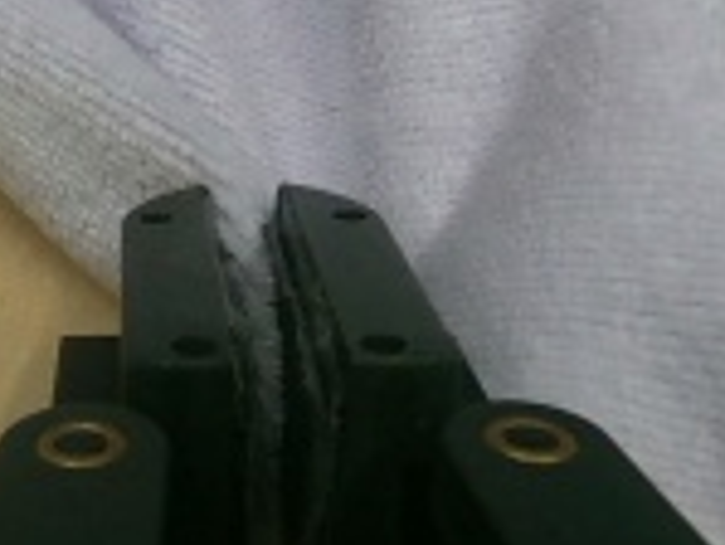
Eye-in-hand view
> If you measured straight from point (474,148) to point (571,323) with a ruler, what would you get in cm?
They're about 2.3 centimetres apart.
> Q: distance between point (235,260) and point (211,70) in cm?
The distance is about 2.4 centimetres.
> How far off is point (571,323) from whoever took this picture in cm?
About 10.8 centimetres.
